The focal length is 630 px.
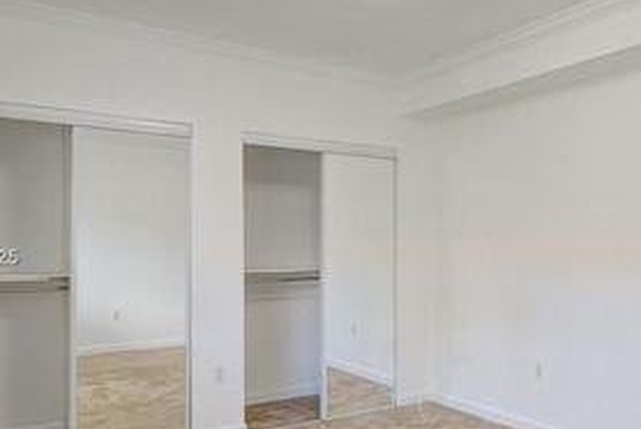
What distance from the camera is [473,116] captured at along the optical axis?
483cm

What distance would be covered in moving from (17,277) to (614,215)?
3.68m

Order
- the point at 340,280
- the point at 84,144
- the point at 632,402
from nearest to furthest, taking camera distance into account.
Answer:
the point at 632,402 < the point at 84,144 < the point at 340,280

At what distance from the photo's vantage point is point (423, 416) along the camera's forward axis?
467 centimetres

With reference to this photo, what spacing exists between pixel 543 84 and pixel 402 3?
1.09 metres

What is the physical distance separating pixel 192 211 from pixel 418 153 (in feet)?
6.12

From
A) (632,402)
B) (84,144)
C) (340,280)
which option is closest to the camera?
(632,402)

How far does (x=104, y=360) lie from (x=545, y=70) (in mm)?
3208

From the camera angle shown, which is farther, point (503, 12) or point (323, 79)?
point (323, 79)

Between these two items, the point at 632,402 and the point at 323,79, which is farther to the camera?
the point at 323,79

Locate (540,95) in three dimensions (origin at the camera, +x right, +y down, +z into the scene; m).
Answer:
(1.51, -0.81, 4.14)

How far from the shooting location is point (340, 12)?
3758 millimetres

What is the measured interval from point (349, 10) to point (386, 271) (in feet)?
6.97

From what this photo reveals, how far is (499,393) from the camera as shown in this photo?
14.6 ft

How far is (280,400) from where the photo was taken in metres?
5.26

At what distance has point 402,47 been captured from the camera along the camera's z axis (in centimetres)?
432

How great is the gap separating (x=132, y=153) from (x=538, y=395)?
3059 mm

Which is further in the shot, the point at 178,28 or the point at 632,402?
the point at 178,28

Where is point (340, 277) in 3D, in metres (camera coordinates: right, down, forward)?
(0.19, 0.50, 4.96)

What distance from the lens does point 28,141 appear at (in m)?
4.66

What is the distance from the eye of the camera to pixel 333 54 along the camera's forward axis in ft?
15.0

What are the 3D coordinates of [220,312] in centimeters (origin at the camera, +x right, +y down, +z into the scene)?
(-61, 67, 444)

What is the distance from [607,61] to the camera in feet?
11.0
